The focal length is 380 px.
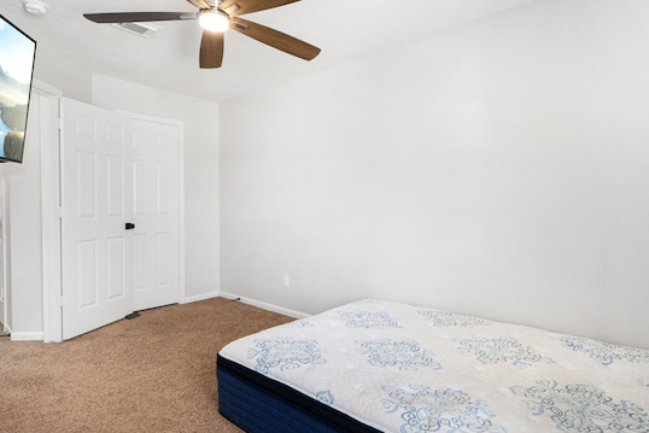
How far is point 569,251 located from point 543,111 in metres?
0.86

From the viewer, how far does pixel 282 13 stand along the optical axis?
252 centimetres

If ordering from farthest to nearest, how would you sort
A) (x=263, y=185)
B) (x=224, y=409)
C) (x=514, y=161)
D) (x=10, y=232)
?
(x=263, y=185) > (x=10, y=232) > (x=514, y=161) > (x=224, y=409)

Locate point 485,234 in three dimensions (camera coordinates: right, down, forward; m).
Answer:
(1.09, 0.12, 2.58)

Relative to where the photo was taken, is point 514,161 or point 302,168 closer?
point 514,161

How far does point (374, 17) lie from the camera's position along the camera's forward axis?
2570mm

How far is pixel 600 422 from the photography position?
1.33 m

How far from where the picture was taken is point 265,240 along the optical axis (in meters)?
4.11

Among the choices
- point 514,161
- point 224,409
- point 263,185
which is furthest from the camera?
point 263,185

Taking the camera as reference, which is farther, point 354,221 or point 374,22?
point 354,221

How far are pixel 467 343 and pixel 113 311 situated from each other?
126 inches

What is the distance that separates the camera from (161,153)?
13.8ft

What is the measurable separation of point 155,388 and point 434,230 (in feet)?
7.05

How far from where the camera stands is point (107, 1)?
2.39 m

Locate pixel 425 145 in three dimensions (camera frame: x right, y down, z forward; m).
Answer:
(0.76, -0.54, 2.87)

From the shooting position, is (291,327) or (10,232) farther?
(10,232)

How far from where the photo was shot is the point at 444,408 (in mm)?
1433

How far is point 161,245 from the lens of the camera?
13.9 feet

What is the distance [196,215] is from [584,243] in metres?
3.79

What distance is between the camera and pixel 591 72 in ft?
7.05

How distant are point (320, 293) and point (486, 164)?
1892 millimetres

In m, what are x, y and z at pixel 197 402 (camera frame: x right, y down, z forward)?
(-0.73, 1.07, 2.21)

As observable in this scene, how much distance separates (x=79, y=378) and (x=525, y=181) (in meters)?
3.16
